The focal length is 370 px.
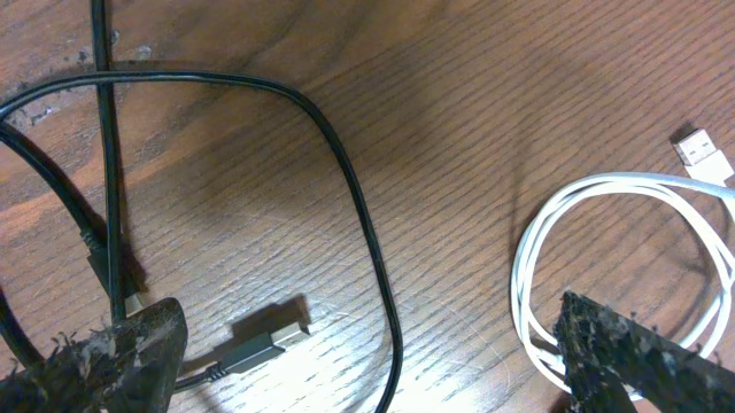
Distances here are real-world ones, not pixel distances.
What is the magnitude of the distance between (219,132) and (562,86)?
0.149 meters

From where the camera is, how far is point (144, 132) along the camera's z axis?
0.486 ft

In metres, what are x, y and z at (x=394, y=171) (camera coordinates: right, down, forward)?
(0.013, -0.014, 0.159)

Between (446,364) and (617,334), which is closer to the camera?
(617,334)

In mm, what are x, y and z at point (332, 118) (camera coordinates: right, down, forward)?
(-13, -36, 155)

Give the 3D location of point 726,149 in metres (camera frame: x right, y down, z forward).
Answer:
(0.170, -0.026, 0.173)

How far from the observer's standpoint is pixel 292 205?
0.511 feet

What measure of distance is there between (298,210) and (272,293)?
0.037 m

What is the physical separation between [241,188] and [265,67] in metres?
0.051

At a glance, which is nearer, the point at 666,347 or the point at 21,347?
the point at 666,347

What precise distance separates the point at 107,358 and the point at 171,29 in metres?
0.129

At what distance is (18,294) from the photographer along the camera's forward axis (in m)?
0.147

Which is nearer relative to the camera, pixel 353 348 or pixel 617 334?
pixel 617 334

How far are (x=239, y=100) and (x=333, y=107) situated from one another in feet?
0.125

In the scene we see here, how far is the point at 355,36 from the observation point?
0.506 feet

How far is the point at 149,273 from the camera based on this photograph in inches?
5.97

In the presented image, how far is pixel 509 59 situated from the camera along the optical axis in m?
0.161

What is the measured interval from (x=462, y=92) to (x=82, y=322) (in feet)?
0.605

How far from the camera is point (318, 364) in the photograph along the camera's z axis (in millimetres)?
161

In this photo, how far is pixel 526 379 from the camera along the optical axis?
171 millimetres

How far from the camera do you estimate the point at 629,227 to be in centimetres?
17.1
